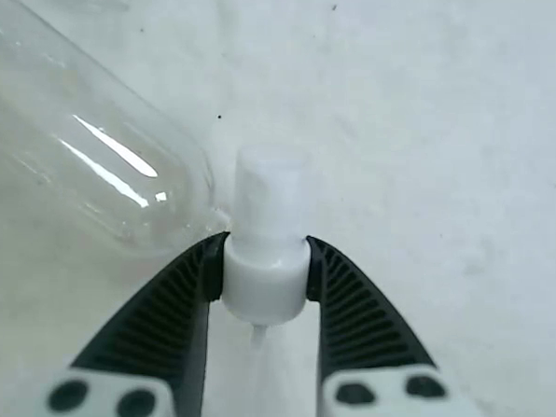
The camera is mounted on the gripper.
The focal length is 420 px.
- Which is the far one, pixel <363, 275> or pixel <463, 294>?
- Pixel <463, 294>.
- Compute the depth of pixel <93, 393> in camera coordinates. I need it in mm.
- 73 mm.
- Which one is more distant from the lens: pixel <535, 408> or pixel <92, 243>?
- Pixel <535, 408>.
- Please tell me the depth of pixel <96, 117> as seen from the camera. I need it in mm.
- 150 mm.
